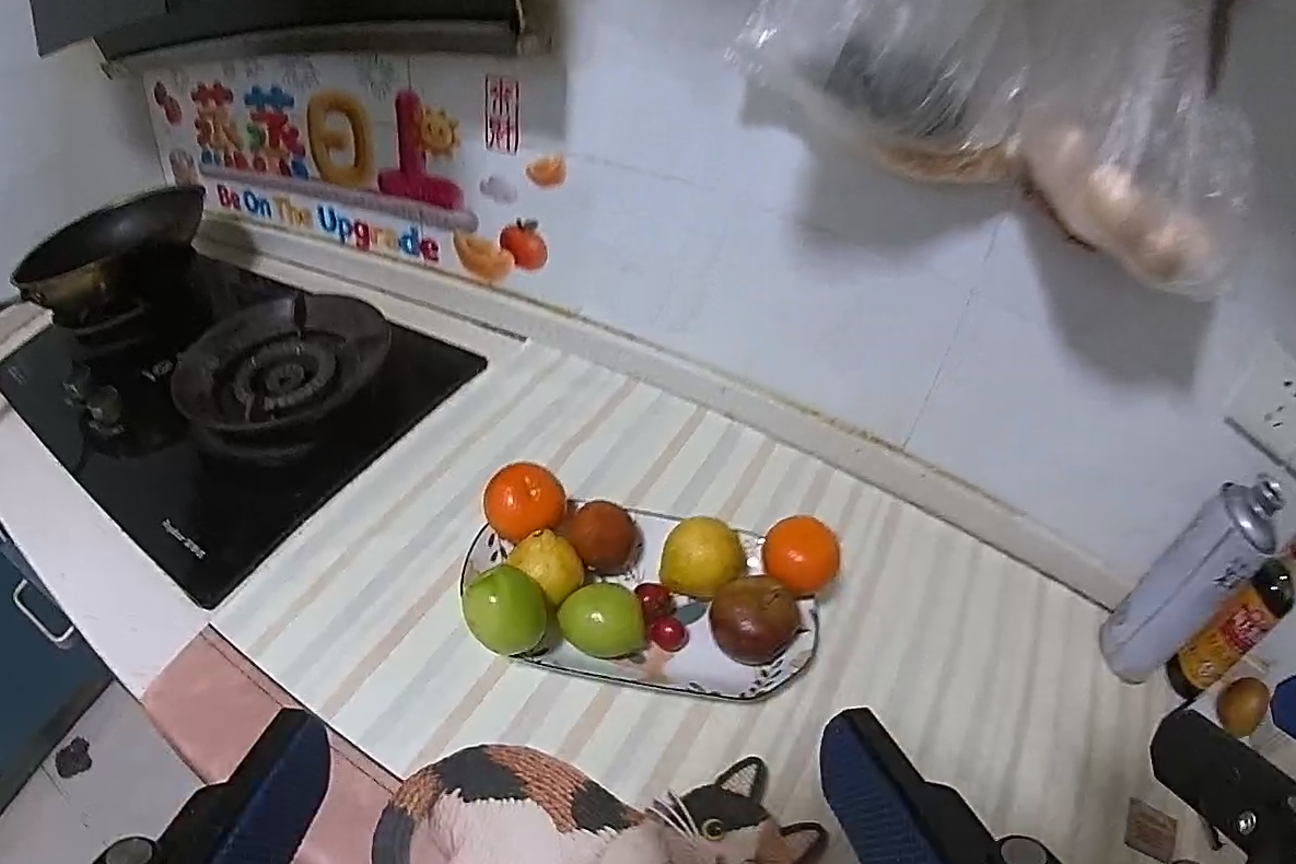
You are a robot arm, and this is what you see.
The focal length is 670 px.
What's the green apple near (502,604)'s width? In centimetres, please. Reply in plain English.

Probably around 5.3 centimetres.

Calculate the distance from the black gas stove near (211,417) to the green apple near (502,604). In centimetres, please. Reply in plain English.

The distance is about 39.2 centimetres.

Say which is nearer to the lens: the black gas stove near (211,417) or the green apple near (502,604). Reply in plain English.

Going with the green apple.

